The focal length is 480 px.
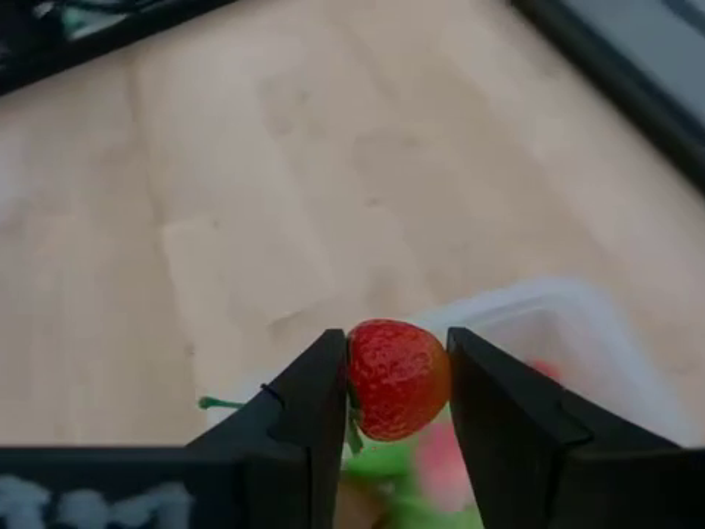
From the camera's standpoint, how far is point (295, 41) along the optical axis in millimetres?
386

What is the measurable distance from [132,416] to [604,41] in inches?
14.63

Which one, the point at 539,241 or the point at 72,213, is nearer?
the point at 539,241

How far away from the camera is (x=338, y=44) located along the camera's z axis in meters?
0.376

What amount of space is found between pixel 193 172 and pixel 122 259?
0.077 metres

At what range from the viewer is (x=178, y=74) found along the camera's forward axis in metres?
0.390

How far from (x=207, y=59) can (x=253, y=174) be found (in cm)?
13.8

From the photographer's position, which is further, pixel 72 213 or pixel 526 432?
pixel 72 213

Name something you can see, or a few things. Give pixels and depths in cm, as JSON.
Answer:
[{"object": "strawberry", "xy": [395, 381], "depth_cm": 9.5}]

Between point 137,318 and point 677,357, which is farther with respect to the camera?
point 137,318

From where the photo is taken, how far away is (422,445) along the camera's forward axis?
0.178m

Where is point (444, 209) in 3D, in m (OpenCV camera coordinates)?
(0.056, -0.033, 0.289)

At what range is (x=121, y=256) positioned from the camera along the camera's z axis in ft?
1.019

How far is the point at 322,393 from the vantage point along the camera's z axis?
2.85 inches

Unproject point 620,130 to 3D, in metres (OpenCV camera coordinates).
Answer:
(0.167, -0.084, 0.295)

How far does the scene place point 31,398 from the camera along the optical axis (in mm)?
272

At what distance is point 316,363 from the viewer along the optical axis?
0.276ft

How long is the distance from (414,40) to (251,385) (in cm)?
28.0
